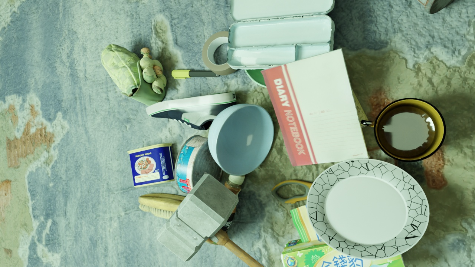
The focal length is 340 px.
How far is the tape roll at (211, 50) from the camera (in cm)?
76.7
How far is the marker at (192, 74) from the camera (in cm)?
81.7
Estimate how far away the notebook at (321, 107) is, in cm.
63.2
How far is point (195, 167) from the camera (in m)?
0.715
